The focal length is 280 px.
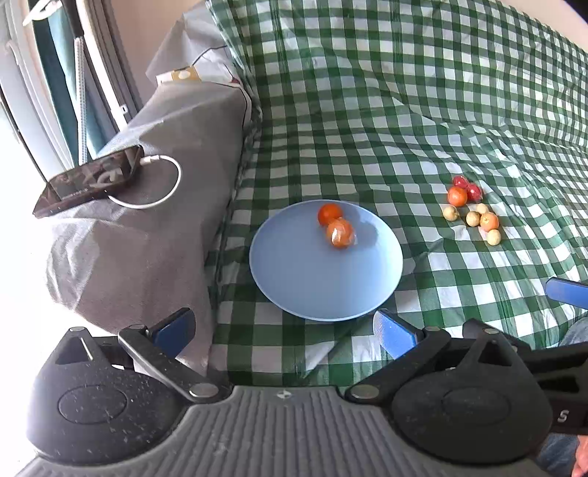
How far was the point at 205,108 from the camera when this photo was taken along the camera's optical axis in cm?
38.4

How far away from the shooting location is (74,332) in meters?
0.078

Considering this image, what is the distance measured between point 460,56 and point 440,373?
795 mm

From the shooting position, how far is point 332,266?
34.7cm

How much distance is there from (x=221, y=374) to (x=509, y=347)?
0.276m

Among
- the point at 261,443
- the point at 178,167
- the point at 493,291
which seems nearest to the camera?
the point at 261,443

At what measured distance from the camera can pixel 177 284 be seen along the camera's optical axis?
246mm

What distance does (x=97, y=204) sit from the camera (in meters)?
0.234

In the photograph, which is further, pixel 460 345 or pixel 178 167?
pixel 178 167

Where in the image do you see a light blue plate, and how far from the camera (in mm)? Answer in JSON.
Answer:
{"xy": [294, 286], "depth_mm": 330}

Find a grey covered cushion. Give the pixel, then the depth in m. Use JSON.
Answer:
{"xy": [147, 235], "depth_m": 0.239}

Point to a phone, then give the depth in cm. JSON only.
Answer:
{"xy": [88, 180], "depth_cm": 24.5}

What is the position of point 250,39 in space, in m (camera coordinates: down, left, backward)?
(-0.496, 0.086, -0.517)

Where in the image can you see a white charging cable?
[180, 174]

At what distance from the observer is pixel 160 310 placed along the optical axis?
22.6cm

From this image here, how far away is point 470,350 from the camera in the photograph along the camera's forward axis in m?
0.071

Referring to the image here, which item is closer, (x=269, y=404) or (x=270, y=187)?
(x=269, y=404)

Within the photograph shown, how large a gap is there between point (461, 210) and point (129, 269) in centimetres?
48.8

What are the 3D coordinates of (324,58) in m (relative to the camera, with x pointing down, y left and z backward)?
(-0.433, -0.088, -0.522)

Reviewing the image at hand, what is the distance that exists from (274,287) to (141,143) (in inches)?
9.82

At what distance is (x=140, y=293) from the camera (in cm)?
21.3
